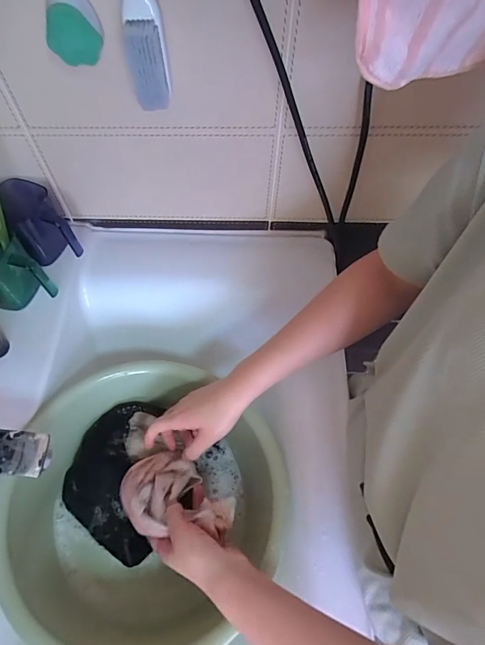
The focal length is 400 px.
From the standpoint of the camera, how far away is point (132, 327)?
0.60 m

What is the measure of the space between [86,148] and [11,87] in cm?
9.8

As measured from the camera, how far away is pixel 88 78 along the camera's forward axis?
398 millimetres

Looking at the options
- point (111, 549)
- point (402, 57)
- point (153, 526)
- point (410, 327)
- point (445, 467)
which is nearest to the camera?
point (402, 57)

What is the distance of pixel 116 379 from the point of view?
52.0 centimetres

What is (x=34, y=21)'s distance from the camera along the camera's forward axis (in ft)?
1.15

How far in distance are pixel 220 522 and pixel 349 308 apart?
26.5 centimetres

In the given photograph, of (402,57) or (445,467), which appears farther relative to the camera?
(445,467)

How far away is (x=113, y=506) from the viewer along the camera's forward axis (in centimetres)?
48.2

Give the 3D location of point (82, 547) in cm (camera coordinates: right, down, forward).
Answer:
(-20.2, 27.8, 49.8)

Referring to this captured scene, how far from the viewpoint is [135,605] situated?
465 mm

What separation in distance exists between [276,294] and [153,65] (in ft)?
1.05

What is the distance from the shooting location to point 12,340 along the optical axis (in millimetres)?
512

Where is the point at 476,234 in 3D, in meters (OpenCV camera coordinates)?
(0.144, -0.056, 0.261)

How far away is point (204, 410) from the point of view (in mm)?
455

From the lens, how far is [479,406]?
23.7 centimetres

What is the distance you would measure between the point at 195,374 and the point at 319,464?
7.31 inches

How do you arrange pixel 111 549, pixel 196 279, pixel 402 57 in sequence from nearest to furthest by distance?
1. pixel 402 57
2. pixel 111 549
3. pixel 196 279

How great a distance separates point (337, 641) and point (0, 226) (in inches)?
20.65

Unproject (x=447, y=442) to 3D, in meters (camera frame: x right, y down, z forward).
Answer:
(0.127, 0.075, 0.268)

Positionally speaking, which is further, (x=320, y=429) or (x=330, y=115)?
(x=320, y=429)

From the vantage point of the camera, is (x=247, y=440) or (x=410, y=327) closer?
(x=410, y=327)

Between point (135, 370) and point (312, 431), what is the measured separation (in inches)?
9.25
